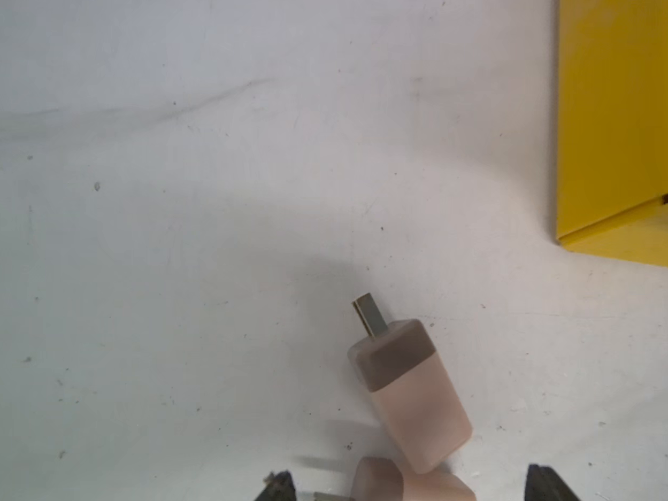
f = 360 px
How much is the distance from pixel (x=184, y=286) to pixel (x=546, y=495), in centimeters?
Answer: 14.0 centimeters
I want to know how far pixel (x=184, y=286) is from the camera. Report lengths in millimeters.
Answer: 156 millimeters
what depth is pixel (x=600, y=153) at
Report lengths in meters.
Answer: 0.144 meters
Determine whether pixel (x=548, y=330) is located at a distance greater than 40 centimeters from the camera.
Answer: no
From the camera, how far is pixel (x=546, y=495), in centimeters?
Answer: 6.9 centimeters
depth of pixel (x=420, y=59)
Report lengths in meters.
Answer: 0.188 meters
